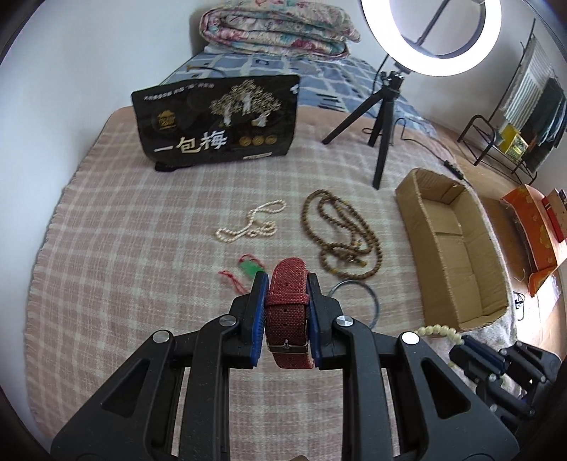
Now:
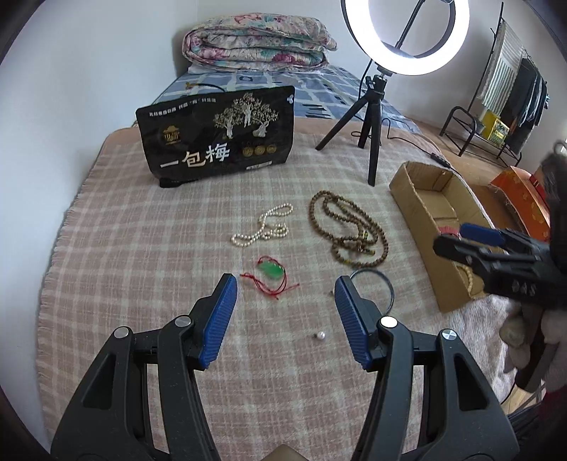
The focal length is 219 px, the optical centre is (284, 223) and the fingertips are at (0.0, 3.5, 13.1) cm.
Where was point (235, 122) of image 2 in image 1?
[233, 110]
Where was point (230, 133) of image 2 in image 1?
[227, 120]
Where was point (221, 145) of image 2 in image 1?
[218, 132]
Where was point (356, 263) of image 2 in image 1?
[343, 273]
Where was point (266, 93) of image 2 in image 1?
[268, 81]
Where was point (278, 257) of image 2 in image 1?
[261, 257]
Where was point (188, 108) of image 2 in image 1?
[184, 93]
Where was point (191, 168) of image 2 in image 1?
[185, 154]
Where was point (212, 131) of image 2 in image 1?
[208, 117]
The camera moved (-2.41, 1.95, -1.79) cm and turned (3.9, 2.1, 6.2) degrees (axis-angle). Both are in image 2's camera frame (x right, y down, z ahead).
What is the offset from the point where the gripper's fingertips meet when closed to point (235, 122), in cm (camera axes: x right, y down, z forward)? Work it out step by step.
Match in image 1: (233, 110)
Lens distortion: too large to triangulate
Depth by eye ≈ 29.8 cm
Right of the camera ≈ -7.3 cm
Down from the camera ≈ -15.1 cm
From the fingertips = (right, down, depth) - fingertips = (-7.3, -15.1, 29.8) - (0.0, 3.5, 13.1) = (-7.3, -18.6, 16.7) cm
If I closed now, would that point be between the fingertips? no
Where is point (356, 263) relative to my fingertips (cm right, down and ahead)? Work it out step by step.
Match in image 1: (343, 273)
Lens distortion: small
With the camera's turn undone = (343, 273) rotated by (-3.9, -2.1, -6.2) degrees = (341, 282)
Parallax in y = 282 - 263 = 19 px
Pixels from centre = 282 - 223 = 59 px
Depth = (focal length · move down - pixels from centre · move ahead) / parallax = (219 · 1.95 - 59 · (-1.79)) / 19 = (427.05 - (-105.61)) / 19 = 532.66 / 19 = 28.0 cm
Right of the camera ≈ 9.7 cm
Down from the camera ≈ 5.4 cm
From the fingertips = (right, down, depth) - fingertips = (9.7, 5.4, 28.0) - (0.0, 3.5, 13.1) = (9.7, 1.9, 14.9) cm
If I closed now, would that point be between the fingertips? no
